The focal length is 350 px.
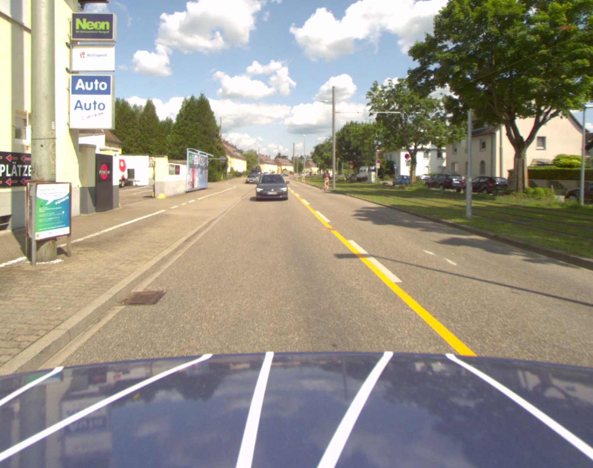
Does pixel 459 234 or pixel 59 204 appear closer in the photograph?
pixel 59 204

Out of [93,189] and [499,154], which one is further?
[499,154]

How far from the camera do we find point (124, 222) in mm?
10440

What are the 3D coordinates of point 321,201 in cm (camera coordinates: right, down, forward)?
(130, -184, 1924)

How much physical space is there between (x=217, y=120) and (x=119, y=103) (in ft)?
81.6

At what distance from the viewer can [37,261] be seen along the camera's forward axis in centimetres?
531

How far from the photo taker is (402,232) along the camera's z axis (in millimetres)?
10130

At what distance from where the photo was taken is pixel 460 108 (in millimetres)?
26849

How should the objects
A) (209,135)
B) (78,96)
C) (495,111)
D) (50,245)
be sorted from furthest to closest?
(209,135) → (495,111) → (78,96) → (50,245)

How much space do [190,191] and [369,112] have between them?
764 inches

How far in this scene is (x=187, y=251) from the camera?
25.9 ft

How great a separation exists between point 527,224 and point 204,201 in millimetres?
14598

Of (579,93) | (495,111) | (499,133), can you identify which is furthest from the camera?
(499,133)

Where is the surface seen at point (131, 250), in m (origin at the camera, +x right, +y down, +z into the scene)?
(-3.45, 0.32, 7.22)

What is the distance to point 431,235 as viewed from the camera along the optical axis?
9.95 m

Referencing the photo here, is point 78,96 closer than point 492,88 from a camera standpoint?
Yes

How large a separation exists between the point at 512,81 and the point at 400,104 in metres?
14.5

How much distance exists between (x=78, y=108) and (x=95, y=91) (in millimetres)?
692

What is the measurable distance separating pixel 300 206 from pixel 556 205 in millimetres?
12011

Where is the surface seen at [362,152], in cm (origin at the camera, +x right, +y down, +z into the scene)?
(1121, -1418, 6032)

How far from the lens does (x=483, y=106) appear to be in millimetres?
24992

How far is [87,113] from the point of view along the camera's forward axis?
30.9 ft

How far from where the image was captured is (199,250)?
7904 mm
